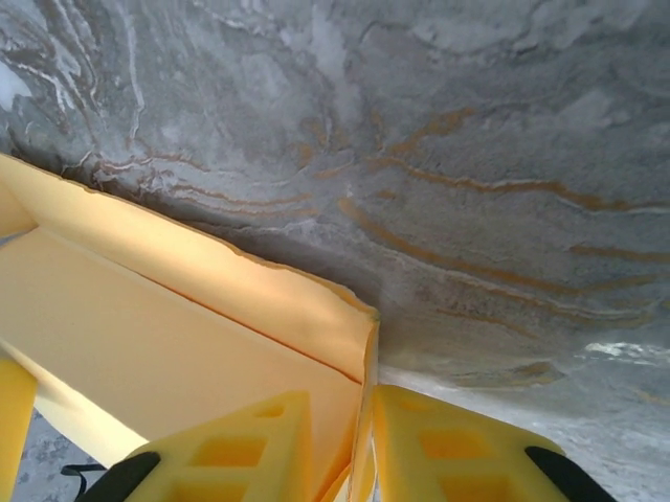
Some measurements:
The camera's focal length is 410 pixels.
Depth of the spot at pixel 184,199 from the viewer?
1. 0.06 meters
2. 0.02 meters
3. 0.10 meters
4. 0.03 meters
3

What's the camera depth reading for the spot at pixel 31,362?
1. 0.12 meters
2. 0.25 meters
1

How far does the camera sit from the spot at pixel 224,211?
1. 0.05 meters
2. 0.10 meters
2

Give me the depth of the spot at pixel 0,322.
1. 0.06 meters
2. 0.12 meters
2

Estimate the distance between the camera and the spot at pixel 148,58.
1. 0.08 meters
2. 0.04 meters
1

